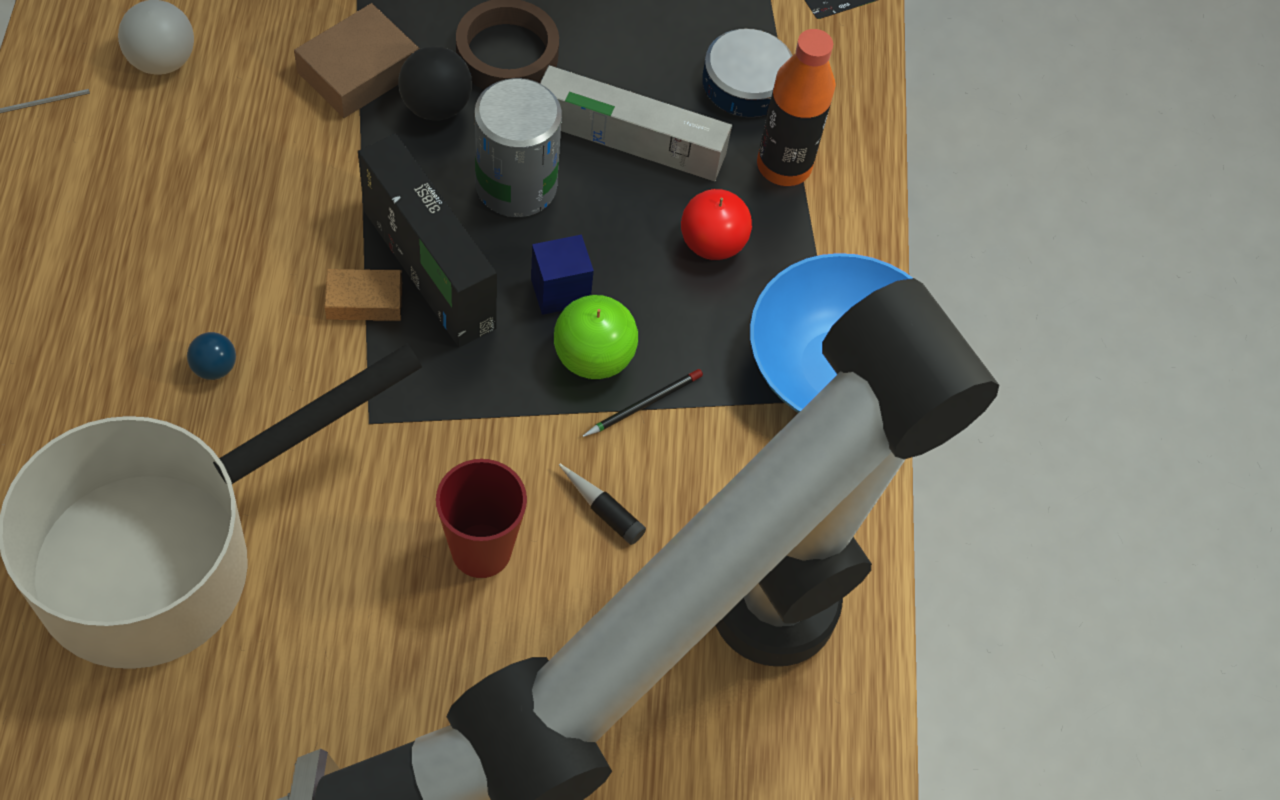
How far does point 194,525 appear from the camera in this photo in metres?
1.350

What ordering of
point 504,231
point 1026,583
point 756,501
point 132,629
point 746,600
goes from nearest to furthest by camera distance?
point 756,501, point 132,629, point 746,600, point 504,231, point 1026,583

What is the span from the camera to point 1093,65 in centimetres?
246.4

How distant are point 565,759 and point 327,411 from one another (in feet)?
1.209

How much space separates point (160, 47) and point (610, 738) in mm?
739

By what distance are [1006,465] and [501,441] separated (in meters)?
0.920

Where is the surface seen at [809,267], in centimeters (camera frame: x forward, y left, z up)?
(147.0, -14.7, 11.5)

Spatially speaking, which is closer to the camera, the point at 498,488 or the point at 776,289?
the point at 498,488

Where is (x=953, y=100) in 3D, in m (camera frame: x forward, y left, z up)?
(2.411, -0.446, 0.426)

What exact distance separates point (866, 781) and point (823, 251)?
1.598 feet

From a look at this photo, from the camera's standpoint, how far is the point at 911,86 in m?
2.417

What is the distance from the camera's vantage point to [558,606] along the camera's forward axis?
1346mm

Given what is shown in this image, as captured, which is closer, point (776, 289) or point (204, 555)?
point (204, 555)

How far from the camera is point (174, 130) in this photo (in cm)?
154.0

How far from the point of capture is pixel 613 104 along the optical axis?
1.536 m

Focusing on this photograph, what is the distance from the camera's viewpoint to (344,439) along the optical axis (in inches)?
55.21

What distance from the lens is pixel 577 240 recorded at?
145.1cm
